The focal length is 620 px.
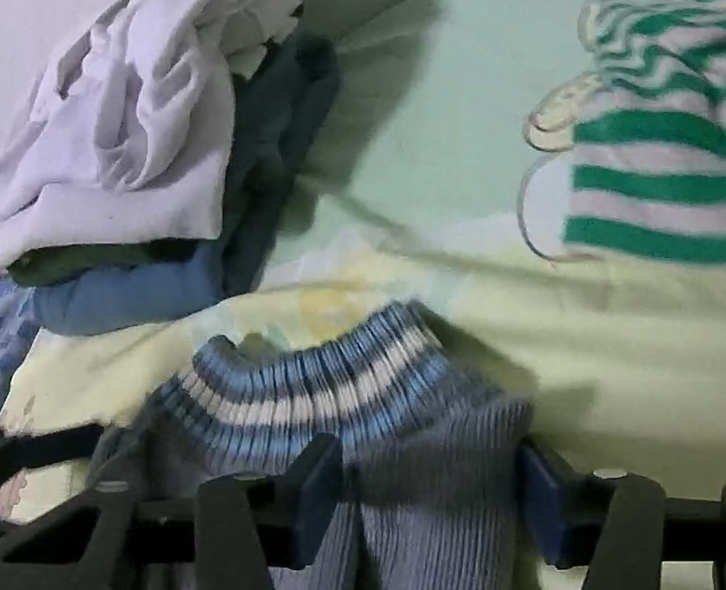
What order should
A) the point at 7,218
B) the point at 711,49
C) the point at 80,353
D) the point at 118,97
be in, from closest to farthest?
the point at 711,49 → the point at 118,97 → the point at 7,218 → the point at 80,353

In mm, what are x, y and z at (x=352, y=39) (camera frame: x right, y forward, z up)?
(-10, 412, 177)

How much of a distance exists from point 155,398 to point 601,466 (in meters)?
0.201

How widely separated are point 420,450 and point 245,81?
233mm

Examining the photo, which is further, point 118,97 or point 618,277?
point 118,97

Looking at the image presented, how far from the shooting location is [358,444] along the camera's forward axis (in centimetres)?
17.4

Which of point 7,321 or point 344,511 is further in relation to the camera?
point 7,321

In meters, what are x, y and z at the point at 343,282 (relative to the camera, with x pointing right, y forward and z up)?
(-0.008, 0.251, 0.005)

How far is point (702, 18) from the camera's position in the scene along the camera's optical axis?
6.99 inches

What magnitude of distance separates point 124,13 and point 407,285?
0.831 ft

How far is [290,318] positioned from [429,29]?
0.213 metres

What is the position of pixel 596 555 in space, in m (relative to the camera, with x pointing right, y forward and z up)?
(0.028, 0.068, -0.032)

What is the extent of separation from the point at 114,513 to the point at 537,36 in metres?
0.289

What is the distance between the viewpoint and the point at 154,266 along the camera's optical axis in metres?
0.319

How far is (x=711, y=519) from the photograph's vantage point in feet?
0.247

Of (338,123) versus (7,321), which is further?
(7,321)

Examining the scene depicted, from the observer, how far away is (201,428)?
0.807 feet

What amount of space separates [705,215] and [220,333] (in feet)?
0.701

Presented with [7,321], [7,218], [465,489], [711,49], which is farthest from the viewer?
[7,321]

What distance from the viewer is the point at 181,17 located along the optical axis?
10.78 inches

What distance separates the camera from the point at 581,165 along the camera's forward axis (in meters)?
0.201

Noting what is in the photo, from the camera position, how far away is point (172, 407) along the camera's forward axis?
264 mm

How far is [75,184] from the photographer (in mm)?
289
